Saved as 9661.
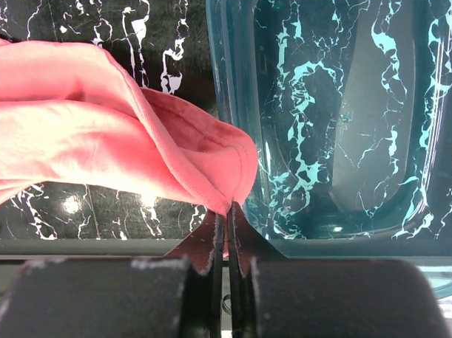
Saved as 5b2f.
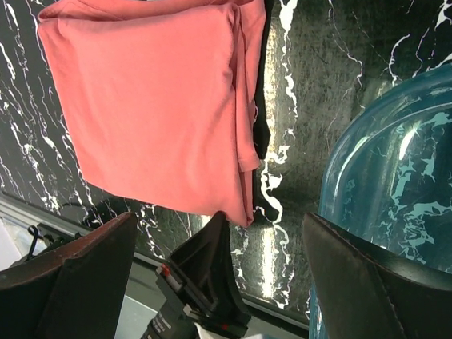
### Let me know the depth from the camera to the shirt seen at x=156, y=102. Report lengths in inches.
12.3

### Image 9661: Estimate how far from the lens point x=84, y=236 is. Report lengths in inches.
15.4

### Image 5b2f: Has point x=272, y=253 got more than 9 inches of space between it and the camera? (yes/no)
yes

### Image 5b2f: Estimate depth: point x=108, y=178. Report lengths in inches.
16.4

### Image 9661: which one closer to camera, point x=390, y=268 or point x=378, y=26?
point x=390, y=268

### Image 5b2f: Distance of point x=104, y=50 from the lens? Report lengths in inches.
12.3

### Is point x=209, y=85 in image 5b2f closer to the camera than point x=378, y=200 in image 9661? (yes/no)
yes

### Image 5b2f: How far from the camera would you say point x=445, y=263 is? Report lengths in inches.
10.8

